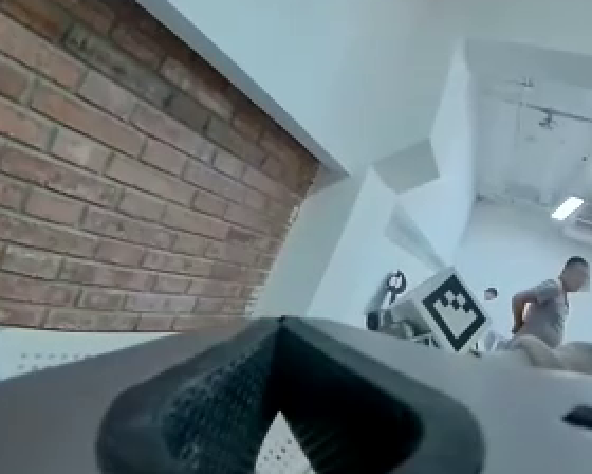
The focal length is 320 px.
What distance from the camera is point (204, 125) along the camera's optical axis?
71.8cm

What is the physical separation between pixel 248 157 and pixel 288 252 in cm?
44.3

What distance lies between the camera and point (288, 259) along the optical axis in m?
1.20

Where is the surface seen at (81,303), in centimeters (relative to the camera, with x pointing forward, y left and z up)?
(64.6, 47.5, -16.8)

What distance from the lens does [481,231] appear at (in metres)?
5.97

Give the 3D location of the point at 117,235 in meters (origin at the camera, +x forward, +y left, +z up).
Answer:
(0.656, 0.394, -0.010)

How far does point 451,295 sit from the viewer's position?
0.28 m

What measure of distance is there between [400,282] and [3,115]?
2.78 m

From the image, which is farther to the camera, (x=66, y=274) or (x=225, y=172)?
(x=225, y=172)

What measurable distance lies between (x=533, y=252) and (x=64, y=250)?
698.2 cm

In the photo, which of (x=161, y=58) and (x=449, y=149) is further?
(x=449, y=149)

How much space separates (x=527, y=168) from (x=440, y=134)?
418.2 centimetres

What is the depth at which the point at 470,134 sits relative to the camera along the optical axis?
10.622ft

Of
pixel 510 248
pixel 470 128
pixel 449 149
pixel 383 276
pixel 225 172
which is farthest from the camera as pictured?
pixel 510 248

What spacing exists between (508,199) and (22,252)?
6.91 metres

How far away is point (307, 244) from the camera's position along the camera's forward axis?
117.6cm

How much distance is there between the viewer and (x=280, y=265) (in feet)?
3.97

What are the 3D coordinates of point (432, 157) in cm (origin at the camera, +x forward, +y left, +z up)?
(114.7, -52.5, 28.8)

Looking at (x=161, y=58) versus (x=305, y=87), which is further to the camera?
(x=305, y=87)

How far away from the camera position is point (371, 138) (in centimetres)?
111.2

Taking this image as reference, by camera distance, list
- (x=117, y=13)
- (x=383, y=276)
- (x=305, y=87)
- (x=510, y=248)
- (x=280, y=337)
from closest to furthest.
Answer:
(x=280, y=337), (x=117, y=13), (x=305, y=87), (x=383, y=276), (x=510, y=248)

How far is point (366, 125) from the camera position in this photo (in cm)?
107.8

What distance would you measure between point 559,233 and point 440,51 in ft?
20.33
